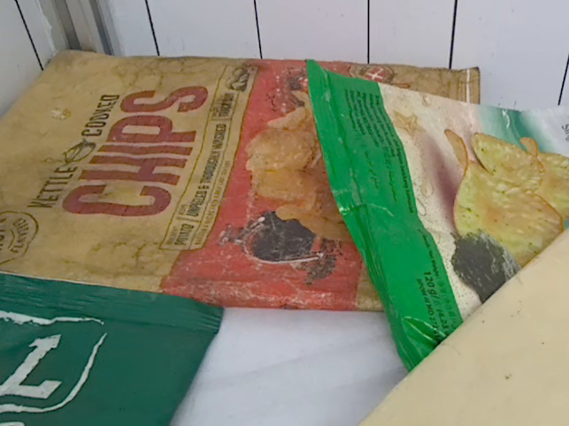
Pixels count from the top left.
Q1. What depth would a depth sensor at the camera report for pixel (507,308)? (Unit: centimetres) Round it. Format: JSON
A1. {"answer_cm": 22}

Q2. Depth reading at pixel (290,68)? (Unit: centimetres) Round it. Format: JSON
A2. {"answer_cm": 41}

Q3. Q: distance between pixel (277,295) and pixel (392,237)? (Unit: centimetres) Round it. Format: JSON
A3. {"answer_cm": 5}

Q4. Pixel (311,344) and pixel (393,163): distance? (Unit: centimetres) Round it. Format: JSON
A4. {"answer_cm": 10}

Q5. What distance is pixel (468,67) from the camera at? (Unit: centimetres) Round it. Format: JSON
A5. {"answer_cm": 40}

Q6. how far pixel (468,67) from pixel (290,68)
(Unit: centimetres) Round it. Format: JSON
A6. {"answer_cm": 12}

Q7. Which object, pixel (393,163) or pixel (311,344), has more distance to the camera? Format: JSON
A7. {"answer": "pixel (393,163)"}

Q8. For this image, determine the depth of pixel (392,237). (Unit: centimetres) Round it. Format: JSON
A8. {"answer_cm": 26}

